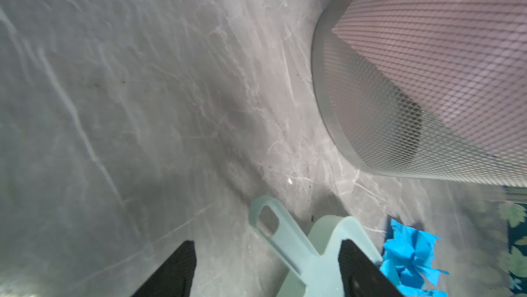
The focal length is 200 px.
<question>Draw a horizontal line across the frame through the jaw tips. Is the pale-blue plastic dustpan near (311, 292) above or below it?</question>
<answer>below</answer>
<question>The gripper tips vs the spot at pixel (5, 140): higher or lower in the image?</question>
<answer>lower</answer>
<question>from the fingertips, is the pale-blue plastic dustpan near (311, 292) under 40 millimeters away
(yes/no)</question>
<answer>no</answer>
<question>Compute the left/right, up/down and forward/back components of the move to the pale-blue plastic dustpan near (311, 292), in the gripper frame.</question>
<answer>32 millimeters right; 71 millimeters down; 20 millimeters forward</answer>
